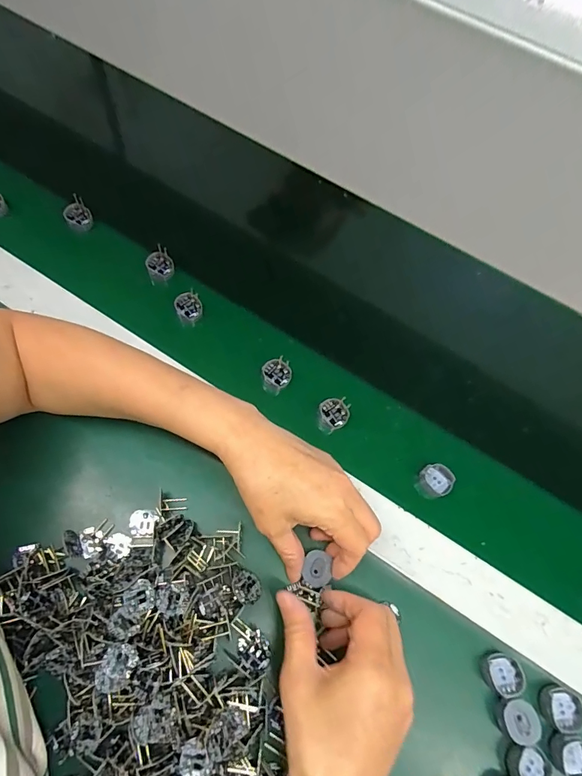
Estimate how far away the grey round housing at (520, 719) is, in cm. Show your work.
Endpoints: (521, 698), (521, 746)
Real size ≈ 3.6 cm
Size in the image = 746 - 698 = 48 px
Focal length ≈ 420 px
Distance from the camera = focal length × real size / size in the image = 420 × 3.6 / 48 = 31.5 cm
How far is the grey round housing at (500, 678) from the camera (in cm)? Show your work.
Endpoints: (490, 652), (516, 697)
Real size ≈ 4.1 cm
Size in the image = √((516 - 490)² + (697 - 652)²) = 52 px
Distance from the camera = focal length × real size / size in the image = 420 × 4.1 / 52 = 33.1 cm
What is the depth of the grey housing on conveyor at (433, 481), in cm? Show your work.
Endpoints: (416, 480), (455, 480)
Real size ≈ 3.7 cm
Size in the image = 455 - 416 = 39 px
Distance from the camera = focal length × real size / size in the image = 420 × 3.7 / 39 = 39.8 cm
